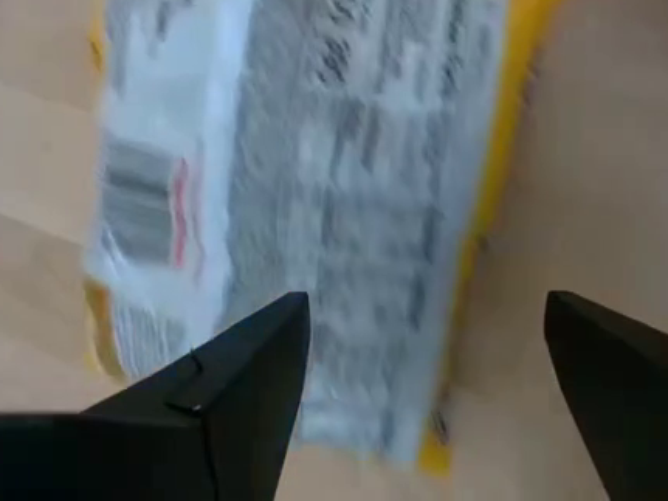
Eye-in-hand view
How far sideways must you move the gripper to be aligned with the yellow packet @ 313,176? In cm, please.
Around 2.4 cm left.

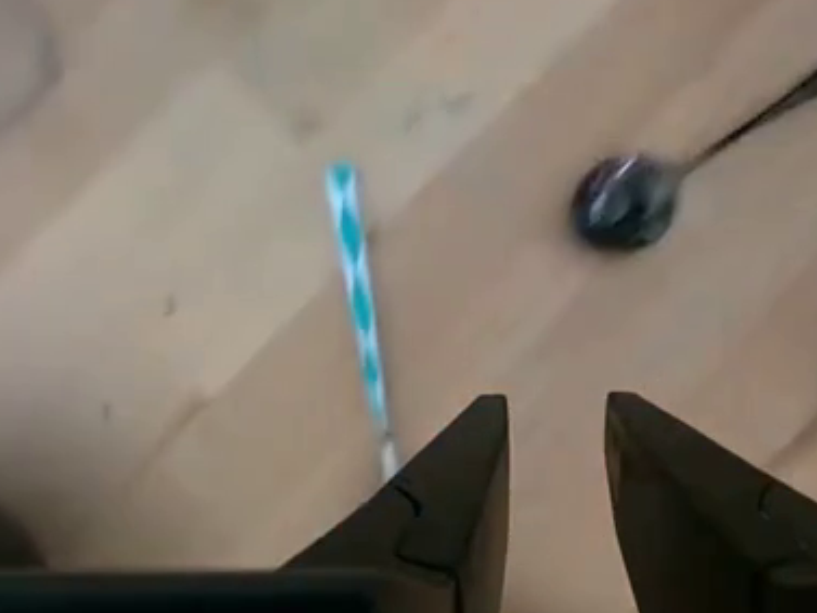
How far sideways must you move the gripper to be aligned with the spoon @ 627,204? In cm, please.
Around 4.4 cm right.

